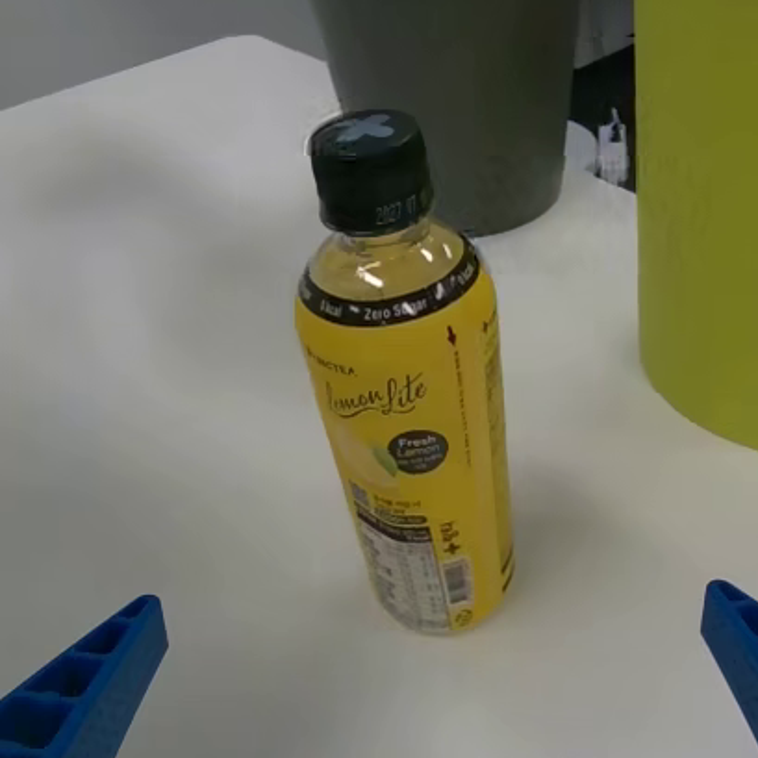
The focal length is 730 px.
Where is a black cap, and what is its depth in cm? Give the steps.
Pixel: (369, 173)
Edge pixels: (359, 112), (383, 233)
Apparent span = sqrt((383 - 359)**2 + (233 - 112)**2) = 123 px
Actual span ~ 3.3 cm
Depth = focal length * actual span / apparent span = 730 * 3.3 / 123 = 19.6 cm
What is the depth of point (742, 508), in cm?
34.4
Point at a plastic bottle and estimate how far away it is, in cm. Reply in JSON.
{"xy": [399, 341], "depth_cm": 20.3}
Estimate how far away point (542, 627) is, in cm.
30.9
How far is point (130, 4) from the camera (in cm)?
168.0
